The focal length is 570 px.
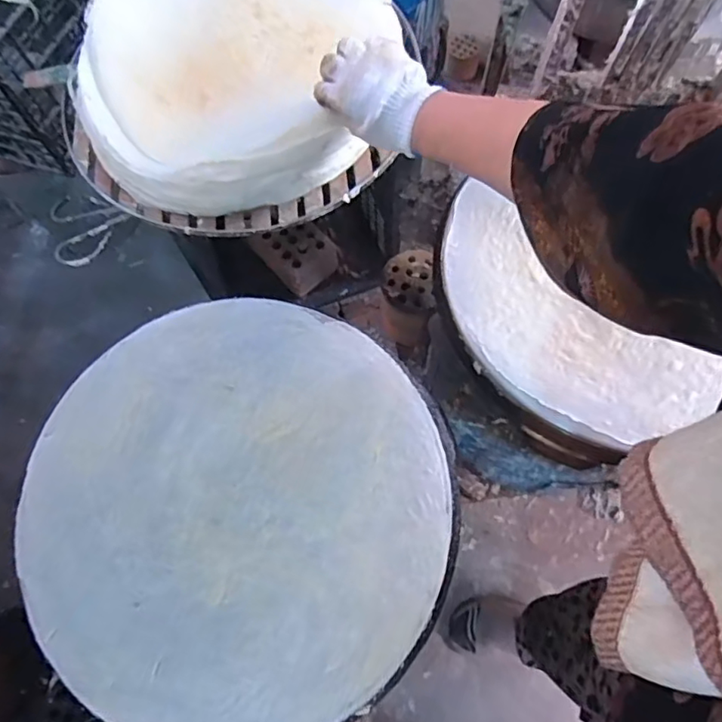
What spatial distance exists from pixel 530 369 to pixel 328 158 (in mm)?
328

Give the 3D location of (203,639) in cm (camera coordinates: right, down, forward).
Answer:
(-12.9, 22.8, 47.1)

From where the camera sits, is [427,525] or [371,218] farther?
[371,218]

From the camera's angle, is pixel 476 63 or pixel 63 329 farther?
pixel 476 63

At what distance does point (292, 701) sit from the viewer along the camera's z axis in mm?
461

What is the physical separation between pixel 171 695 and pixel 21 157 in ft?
3.882

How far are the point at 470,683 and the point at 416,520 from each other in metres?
0.932

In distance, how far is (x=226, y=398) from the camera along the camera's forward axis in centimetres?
53.3

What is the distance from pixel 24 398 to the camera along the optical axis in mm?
1494

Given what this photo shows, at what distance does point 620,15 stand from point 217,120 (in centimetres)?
78.6

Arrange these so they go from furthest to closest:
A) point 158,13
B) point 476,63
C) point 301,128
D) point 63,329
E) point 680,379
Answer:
point 476,63 → point 63,329 → point 158,13 → point 301,128 → point 680,379

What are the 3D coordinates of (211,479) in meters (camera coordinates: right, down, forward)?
(-0.133, 0.105, 0.508)

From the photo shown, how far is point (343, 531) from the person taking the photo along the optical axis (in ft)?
1.635

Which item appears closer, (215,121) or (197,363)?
(197,363)

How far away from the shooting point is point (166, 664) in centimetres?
46.7

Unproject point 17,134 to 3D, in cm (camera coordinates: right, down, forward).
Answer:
(-69.8, -46.2, 112.5)

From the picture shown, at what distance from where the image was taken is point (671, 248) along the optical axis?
301 mm

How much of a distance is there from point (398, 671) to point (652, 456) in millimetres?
321

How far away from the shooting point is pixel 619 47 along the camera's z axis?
3.324 ft

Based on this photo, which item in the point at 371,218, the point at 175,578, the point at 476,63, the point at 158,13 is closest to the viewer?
the point at 175,578

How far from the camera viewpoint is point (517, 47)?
1152 millimetres

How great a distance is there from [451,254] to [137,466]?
1.218 feet

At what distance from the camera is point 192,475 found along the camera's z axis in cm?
50.9
